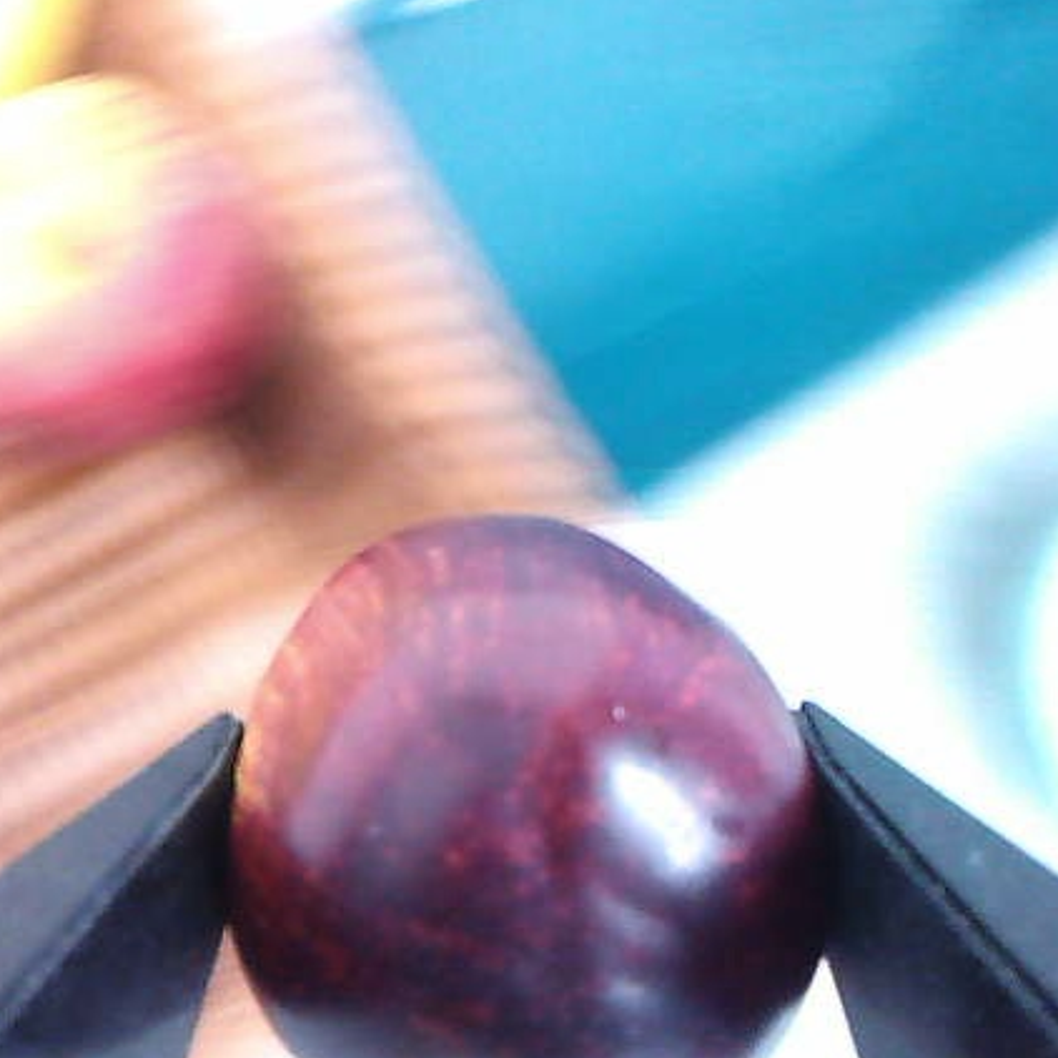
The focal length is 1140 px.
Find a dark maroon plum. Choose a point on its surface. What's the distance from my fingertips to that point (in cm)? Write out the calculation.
Where the fingertips would meet: pixel (531, 741), depth ≈ 12.3 cm
Dark maroon plum: pixel (530, 828), depth ≈ 9.7 cm
Ahead = object depth - fingertip depth = 9.7 - 12.3 = -2.6 cm
Right of the fingertips ≈ 0.0 cm
Down from the fingertips ≈ 0.1 cm
Straight-line distance = √(ahead² + right² + down²) = √((-2.6)² + 0.0² + 0.1²) = 2.6 cm
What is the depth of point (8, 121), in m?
0.215
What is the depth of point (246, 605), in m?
0.266
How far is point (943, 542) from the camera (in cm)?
29.9
